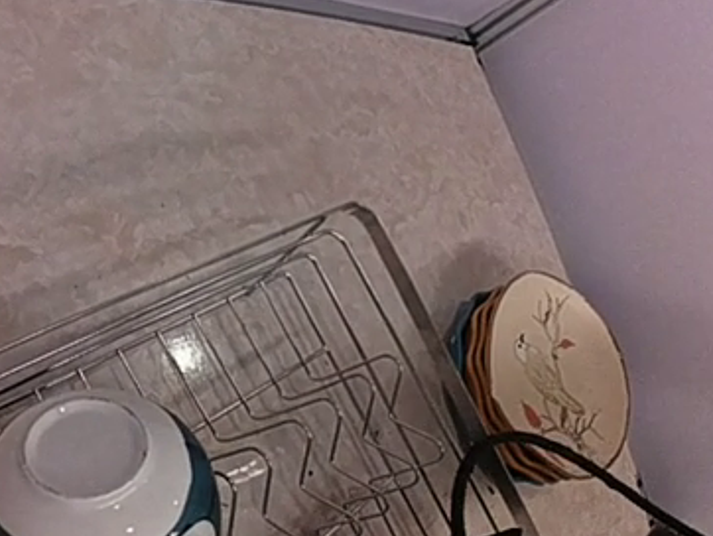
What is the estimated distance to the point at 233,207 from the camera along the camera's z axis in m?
0.518

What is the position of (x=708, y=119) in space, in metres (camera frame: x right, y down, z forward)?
(0.429, -0.176, 0.761)

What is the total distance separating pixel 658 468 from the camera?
0.859 m

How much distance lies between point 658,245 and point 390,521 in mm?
523

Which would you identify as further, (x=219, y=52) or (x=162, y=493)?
(x=219, y=52)

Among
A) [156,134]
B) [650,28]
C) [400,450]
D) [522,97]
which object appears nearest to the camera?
[156,134]

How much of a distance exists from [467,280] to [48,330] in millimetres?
424

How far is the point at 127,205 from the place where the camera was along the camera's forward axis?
0.454 m

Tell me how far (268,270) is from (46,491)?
284mm

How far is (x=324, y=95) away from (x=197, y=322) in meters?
0.276

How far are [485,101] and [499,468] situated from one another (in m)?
0.466

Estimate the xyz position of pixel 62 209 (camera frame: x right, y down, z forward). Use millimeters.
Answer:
(-188, -36, 418)

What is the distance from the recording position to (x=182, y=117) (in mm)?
512

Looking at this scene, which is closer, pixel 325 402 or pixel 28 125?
pixel 28 125

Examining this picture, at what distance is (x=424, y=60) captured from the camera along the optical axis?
78.9 cm

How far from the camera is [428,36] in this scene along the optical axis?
33.14 inches

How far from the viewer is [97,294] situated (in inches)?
16.45

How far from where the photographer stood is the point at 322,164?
1.973 feet

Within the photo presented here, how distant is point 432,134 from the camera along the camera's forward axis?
29.18 inches

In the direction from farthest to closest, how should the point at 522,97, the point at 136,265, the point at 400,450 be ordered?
the point at 522,97
the point at 400,450
the point at 136,265

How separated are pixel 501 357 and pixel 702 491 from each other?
0.458 meters

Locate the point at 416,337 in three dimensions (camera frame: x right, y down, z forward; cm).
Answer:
(5.3, 6.1, 60.6)

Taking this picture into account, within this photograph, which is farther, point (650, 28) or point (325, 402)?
point (650, 28)
